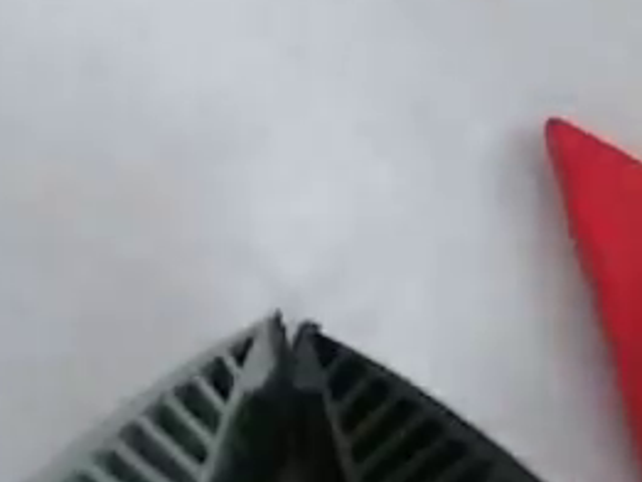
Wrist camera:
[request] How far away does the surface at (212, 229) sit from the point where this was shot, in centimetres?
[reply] Roughly 15.1 centimetres.
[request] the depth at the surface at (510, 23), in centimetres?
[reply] Roughly 15.0 centimetres.
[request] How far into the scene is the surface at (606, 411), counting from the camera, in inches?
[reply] Roughly 5.9 inches.
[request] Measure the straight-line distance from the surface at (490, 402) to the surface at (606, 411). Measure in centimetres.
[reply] Roughly 1.6 centimetres.
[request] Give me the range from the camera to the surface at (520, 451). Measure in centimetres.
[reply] Roughly 15.1 centimetres.
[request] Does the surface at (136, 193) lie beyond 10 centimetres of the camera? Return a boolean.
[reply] True
